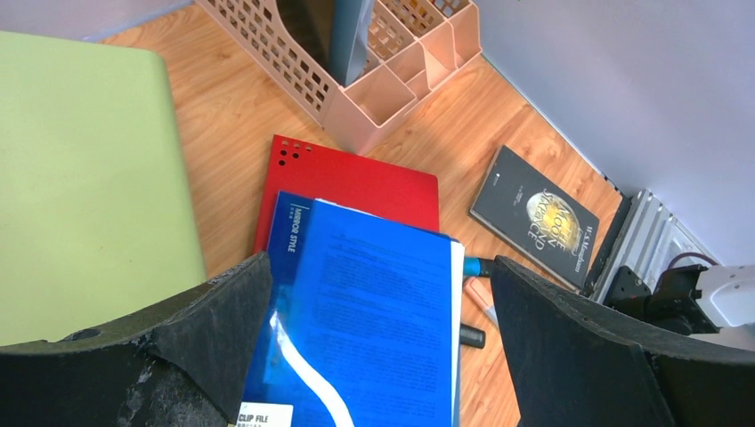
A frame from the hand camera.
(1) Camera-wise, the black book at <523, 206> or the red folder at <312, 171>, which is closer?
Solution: Closer: the red folder
